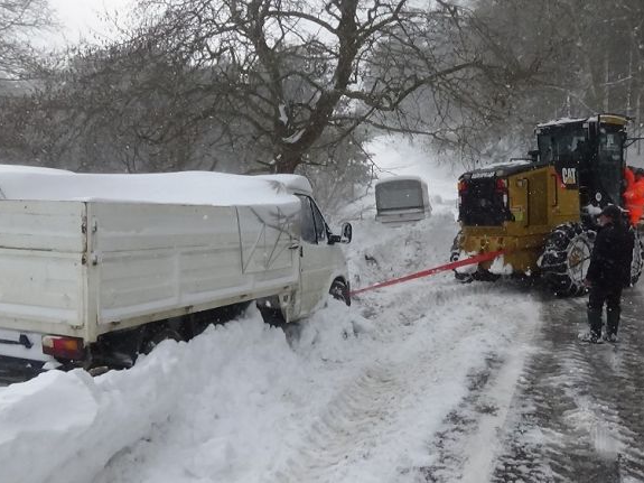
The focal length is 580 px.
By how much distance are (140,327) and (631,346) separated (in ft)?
18.0

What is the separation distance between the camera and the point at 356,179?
82.0ft

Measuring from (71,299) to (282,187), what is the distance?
347 cm

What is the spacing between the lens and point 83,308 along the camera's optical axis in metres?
4.10

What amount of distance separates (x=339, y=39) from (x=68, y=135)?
7.25 metres

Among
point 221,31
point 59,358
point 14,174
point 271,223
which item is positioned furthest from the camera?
point 221,31

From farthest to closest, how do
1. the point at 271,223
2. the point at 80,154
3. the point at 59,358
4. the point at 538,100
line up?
1. the point at 538,100
2. the point at 80,154
3. the point at 271,223
4. the point at 59,358

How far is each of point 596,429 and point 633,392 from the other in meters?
1.06

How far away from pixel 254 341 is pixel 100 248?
2.18 m

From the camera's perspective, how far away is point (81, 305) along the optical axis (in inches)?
162

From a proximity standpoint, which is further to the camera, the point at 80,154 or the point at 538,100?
the point at 538,100

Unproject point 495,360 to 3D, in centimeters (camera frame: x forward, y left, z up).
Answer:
(628, -190, -130)

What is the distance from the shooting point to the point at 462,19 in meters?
12.6

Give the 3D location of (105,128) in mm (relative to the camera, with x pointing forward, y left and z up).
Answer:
(13104, 4776, 2505)

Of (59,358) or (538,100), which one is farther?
(538,100)

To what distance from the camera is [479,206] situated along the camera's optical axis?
34.4ft

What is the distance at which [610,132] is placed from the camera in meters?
10.9

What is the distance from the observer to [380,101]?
41.7ft

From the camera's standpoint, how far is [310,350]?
6699 millimetres

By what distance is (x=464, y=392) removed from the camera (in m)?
5.31

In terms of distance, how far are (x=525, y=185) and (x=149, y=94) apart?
7799 mm

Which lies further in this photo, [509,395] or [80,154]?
[80,154]

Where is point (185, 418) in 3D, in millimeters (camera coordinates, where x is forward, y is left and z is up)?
(4491, 1040, -1350)
